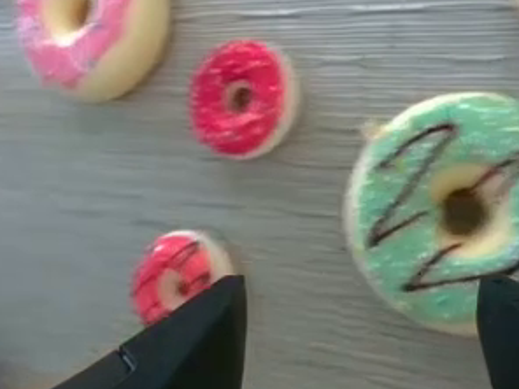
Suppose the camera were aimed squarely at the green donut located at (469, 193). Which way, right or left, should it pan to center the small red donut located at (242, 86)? left
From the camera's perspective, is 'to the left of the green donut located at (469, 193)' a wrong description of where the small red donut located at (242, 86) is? no
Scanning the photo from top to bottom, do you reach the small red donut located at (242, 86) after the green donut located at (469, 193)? no
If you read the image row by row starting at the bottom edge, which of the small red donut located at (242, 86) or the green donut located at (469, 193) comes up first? the green donut
